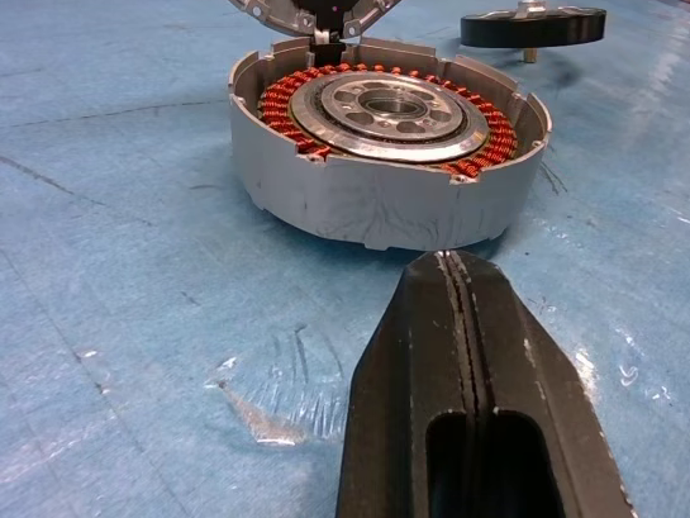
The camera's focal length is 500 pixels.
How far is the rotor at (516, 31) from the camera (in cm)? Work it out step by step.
True size ~ 7.9 cm
Edges: (461, 31), (604, 31)
Size in pixels = 604 - 461 = 143 px
Distance = focal length * true size / size in pixels = 500 * 7.9 / 143 = 27.6 cm
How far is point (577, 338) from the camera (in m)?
0.127
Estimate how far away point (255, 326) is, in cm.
11.4
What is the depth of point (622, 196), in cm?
18.9
